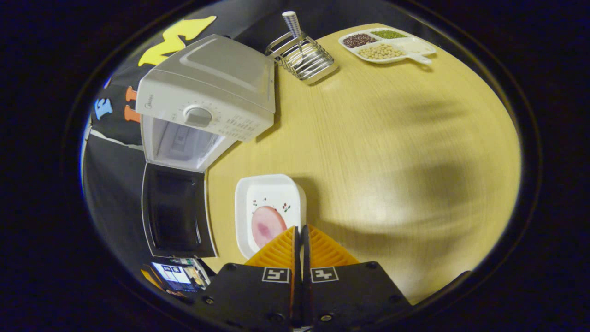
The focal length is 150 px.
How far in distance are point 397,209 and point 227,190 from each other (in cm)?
33.1

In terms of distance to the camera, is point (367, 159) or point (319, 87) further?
point (319, 87)

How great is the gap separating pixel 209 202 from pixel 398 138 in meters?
0.49

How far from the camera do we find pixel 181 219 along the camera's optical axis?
1.084 ft

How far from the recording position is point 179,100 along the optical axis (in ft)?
0.39

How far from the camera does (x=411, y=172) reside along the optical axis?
0.346ft

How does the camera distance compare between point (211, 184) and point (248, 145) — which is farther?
point (211, 184)

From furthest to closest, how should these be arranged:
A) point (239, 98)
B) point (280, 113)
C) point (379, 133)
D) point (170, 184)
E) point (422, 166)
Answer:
point (170, 184)
point (280, 113)
point (239, 98)
point (379, 133)
point (422, 166)

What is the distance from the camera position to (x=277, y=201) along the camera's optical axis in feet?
0.61

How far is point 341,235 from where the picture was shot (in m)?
0.14

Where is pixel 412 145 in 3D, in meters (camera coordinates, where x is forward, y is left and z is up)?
(0.107, -0.110, 0.026)

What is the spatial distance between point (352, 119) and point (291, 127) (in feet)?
0.31

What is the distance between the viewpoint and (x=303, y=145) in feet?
0.64

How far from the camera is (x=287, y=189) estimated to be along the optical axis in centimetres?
18.0

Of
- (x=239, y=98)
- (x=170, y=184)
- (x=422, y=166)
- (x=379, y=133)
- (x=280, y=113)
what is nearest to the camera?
(x=422, y=166)

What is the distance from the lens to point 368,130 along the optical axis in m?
0.14

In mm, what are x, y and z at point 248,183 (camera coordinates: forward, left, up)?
(223, 75, -25)

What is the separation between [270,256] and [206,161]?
15.45 inches

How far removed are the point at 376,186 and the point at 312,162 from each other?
83 millimetres

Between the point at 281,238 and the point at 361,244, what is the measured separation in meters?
0.08

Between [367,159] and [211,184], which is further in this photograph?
[211,184]

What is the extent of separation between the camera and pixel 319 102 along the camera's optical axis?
7.50 inches

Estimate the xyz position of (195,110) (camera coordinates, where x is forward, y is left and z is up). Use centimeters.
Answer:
(13.8, 12.4, 8.2)
